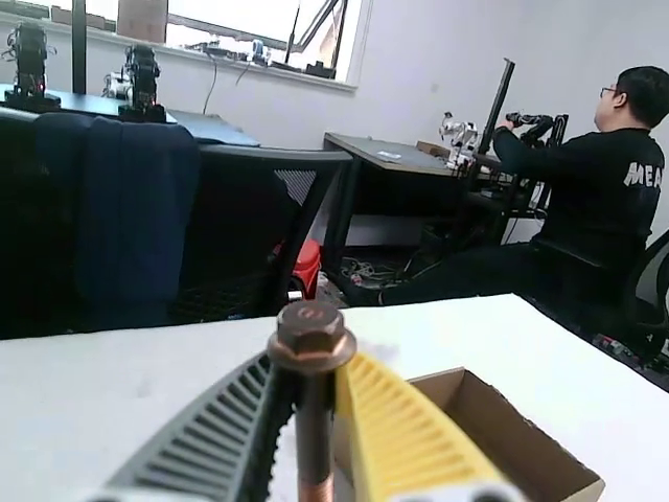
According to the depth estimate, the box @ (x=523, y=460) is 410 millimetres from the camera.
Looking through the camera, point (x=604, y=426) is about 497 millimetres away.
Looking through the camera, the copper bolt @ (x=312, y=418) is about 115 millimetres away.
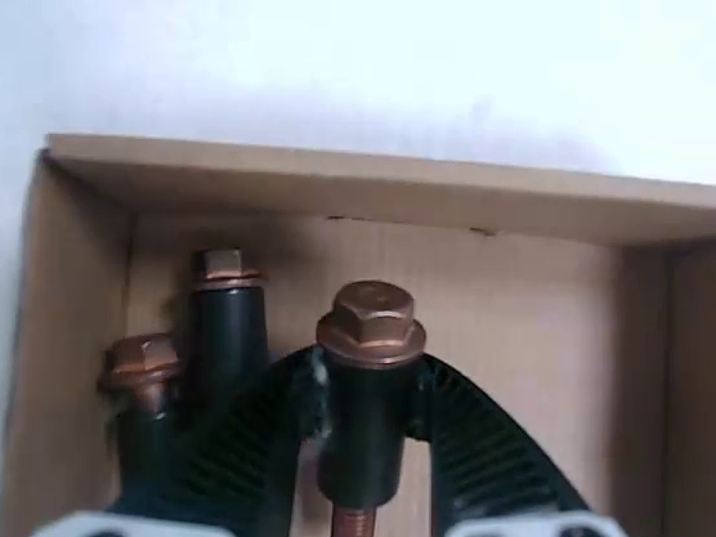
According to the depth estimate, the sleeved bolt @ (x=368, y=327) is 110 millimetres from the camera.
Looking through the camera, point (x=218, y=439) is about 99 millimetres away.
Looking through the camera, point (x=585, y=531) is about 78 millimetres away.
